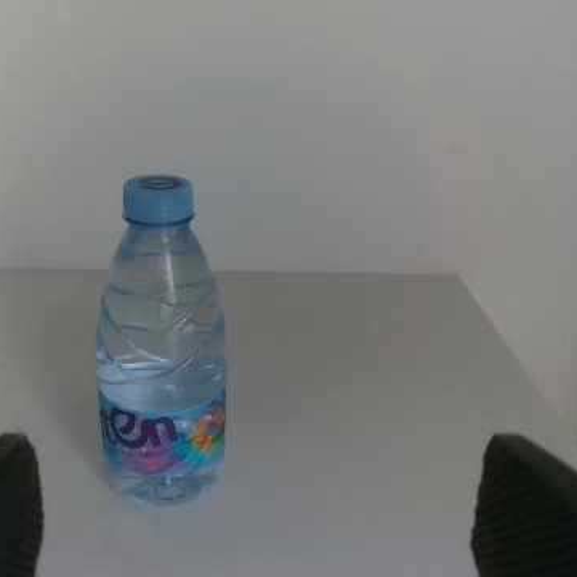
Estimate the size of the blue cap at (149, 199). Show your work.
True size ≈ 3.0 cm
Endpoints: (124, 199), (191, 199)
Size in the image = 191 − 124 = 67 px
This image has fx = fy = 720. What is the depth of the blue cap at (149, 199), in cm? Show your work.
Distance = focal length × true size / size in the image = 720 × 3.0 / 67 = 32.2 cm
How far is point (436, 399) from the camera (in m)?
0.477
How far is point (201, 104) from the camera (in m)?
0.599
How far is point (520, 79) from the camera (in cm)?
58.9
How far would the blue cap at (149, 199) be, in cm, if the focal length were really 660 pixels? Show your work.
Distance = focal length × true size / size in the image = 660 × 3.0 / 67 = 29.6 cm
